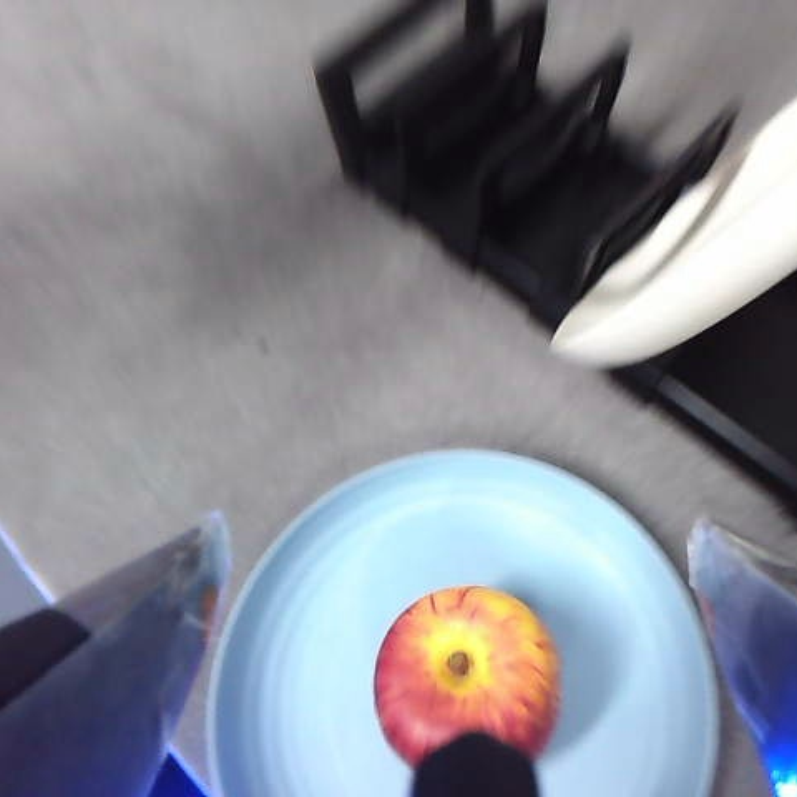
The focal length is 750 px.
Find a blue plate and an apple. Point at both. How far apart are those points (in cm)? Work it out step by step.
Blue plate: pixel (422, 523), depth ≈ 34.4 cm
Apple: pixel (467, 660), depth ≈ 26.5 cm
Gap across the image ≈ 4.0 cm
Depth gap = 34.4 − 26.5 = 7.9 cm
Distance = √(gap across the image² + depth gap²) = √(4.0² + 7.9²) = 8.9 cm
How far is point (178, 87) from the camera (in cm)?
48.3
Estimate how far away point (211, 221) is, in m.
0.436
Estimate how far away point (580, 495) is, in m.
0.328
